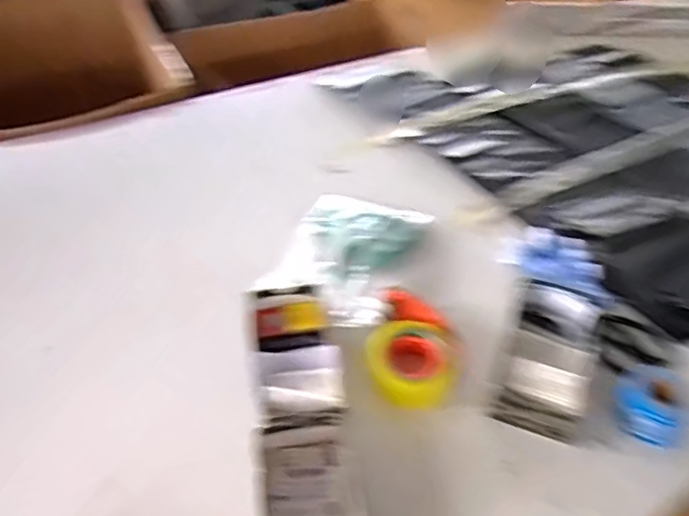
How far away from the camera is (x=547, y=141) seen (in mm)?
1214

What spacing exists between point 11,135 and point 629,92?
1403mm

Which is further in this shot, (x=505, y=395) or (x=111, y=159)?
(x=111, y=159)

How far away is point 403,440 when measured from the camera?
70.1 cm

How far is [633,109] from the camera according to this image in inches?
51.26

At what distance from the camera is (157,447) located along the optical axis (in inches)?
27.19

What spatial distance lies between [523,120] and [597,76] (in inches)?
11.81

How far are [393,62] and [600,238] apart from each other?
86.2 cm

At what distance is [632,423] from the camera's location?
0.706m

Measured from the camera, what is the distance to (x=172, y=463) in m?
0.675

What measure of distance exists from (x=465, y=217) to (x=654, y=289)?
12.39 inches

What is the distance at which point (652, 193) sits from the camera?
1055 mm

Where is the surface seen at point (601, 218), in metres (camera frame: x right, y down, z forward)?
(0.448, -0.069, 1.012)

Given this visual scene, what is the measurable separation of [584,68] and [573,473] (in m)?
1.152

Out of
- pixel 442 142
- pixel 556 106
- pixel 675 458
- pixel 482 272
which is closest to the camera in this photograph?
pixel 675 458

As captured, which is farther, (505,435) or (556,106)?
(556,106)

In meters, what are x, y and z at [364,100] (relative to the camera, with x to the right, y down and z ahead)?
(0.046, -0.366, 1.354)

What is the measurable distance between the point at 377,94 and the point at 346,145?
0.276 meters

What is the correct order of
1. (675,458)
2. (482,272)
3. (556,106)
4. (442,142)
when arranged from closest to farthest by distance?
1. (675,458)
2. (482,272)
3. (442,142)
4. (556,106)

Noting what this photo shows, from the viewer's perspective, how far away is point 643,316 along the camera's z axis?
0.852 meters

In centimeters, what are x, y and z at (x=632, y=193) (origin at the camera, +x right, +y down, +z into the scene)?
(52.2, -11.6, 105.5)

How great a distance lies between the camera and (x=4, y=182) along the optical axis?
51.40 inches
